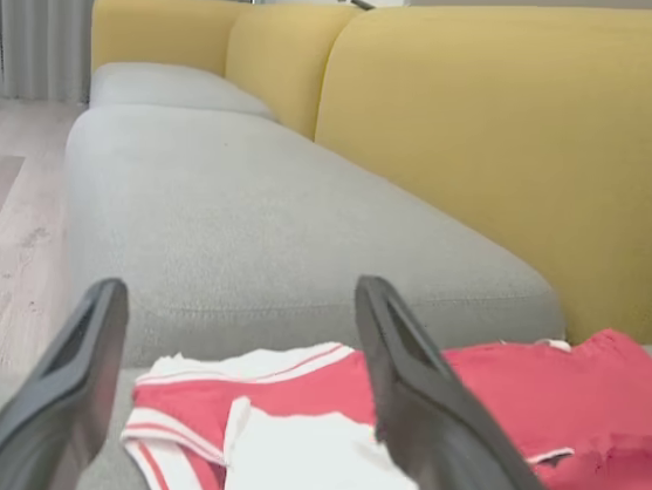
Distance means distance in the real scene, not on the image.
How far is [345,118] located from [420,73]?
0.334 metres

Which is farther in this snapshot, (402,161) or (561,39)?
(402,161)

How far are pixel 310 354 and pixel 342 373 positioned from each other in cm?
3.3

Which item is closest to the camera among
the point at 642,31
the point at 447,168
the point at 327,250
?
the point at 327,250

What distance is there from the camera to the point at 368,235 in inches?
28.46

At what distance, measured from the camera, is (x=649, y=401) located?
1.437 ft

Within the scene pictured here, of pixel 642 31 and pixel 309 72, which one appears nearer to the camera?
pixel 642 31

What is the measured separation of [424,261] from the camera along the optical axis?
69.7 centimetres

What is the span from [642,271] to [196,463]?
62.4 cm

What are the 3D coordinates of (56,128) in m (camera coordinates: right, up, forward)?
(-1.252, 0.548, 2.518)

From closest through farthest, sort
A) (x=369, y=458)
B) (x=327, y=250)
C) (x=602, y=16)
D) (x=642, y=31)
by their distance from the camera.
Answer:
1. (x=369, y=458)
2. (x=327, y=250)
3. (x=642, y=31)
4. (x=602, y=16)

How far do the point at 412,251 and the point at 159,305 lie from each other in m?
0.324

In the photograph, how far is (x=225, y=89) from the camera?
2042 millimetres

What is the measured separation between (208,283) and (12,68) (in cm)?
320.9

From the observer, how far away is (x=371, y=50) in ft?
4.472

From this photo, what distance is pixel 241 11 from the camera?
8.608ft

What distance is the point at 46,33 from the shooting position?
121.41 inches

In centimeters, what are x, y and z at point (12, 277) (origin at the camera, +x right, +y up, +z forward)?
(-69.2, -7.1, 117.7)

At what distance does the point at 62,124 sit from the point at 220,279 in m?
2.445

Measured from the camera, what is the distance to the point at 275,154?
1074 millimetres

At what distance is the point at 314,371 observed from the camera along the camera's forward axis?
389mm

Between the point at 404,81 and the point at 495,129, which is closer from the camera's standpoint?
the point at 495,129

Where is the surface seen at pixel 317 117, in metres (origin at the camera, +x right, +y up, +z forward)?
(-0.027, 0.359, 1.635)
